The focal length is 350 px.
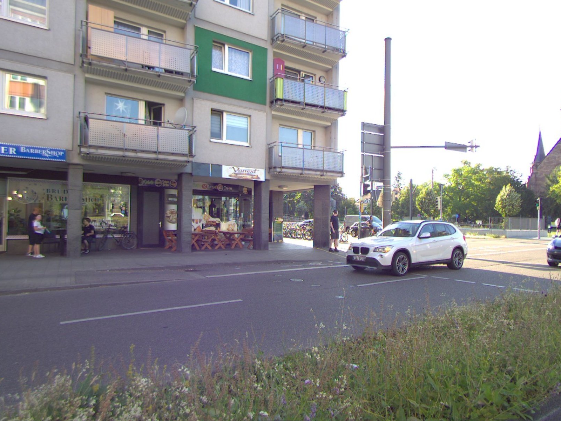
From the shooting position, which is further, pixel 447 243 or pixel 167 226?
pixel 167 226

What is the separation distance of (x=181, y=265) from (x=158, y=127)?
4833 mm

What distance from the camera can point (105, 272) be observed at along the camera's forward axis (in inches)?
362

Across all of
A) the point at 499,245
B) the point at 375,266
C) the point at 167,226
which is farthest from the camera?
the point at 499,245

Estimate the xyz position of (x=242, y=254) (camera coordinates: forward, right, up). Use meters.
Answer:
(12.98, -1.42, -1.60)

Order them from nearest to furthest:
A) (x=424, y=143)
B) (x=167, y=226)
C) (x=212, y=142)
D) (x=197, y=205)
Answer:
1. (x=212, y=142)
2. (x=167, y=226)
3. (x=197, y=205)
4. (x=424, y=143)

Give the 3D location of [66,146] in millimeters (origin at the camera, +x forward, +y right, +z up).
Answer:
(11548, -7144, 2037)

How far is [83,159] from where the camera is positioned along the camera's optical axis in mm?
11841

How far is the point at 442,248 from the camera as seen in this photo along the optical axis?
10734 mm

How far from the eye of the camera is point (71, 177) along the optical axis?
464 inches

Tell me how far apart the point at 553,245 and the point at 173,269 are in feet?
40.8

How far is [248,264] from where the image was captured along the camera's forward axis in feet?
37.9

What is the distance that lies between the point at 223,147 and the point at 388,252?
8.07m

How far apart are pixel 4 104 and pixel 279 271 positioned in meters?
10.1

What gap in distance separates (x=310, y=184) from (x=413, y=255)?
31.2ft

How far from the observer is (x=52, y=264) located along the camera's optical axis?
980 centimetres

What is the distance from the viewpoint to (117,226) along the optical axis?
15111 millimetres

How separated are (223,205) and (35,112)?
11726 millimetres

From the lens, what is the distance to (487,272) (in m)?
9.57

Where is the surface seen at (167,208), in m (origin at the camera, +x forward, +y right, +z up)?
(16.18, -5.28, 0.09)

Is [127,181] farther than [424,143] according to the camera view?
No

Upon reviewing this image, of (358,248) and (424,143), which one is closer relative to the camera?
(358,248)

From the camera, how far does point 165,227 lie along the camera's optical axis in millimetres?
15165
